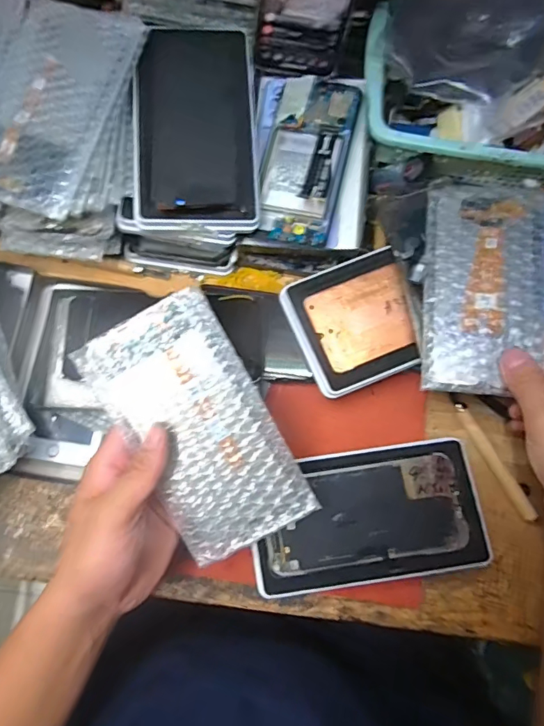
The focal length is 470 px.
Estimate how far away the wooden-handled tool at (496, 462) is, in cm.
39.8
